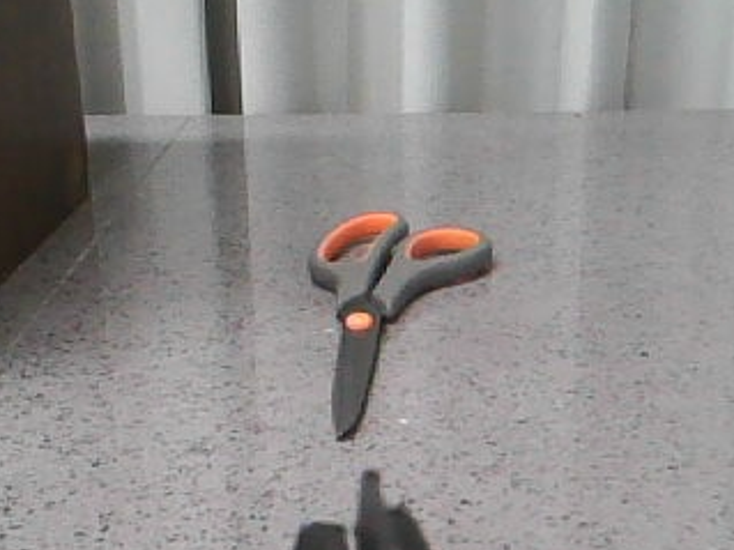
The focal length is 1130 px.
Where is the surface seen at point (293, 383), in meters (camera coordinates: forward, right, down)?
(0.396, -0.026, 0.038)

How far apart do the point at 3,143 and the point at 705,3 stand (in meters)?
0.498

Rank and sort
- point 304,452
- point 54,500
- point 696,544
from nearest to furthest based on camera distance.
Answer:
1. point 696,544
2. point 54,500
3. point 304,452

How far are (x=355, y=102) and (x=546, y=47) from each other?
136 millimetres

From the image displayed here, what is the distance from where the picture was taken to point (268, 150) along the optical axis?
71.7 cm

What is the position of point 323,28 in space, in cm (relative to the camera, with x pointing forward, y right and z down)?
(78.3, -3.0, -16.9)

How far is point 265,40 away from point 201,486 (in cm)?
50.0

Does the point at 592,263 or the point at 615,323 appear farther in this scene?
the point at 592,263

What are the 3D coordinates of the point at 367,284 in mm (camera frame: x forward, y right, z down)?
(463, 0, 4)

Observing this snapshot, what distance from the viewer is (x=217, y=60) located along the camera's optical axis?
2.615ft

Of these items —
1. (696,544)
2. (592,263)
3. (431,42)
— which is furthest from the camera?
(431,42)

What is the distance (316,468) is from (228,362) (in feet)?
0.277

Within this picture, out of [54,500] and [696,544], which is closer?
[696,544]

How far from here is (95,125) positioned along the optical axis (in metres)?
0.783

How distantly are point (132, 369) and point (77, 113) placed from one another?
22.2cm

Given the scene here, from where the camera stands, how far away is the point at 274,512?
318 millimetres

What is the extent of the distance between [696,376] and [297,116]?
0.459m

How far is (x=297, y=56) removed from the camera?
0.786 m

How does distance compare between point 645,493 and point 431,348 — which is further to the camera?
point 431,348

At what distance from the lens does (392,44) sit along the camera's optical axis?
784 millimetres

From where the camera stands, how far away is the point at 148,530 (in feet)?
1.015

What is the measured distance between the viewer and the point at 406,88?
78.4 centimetres

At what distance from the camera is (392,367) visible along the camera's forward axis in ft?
1.338
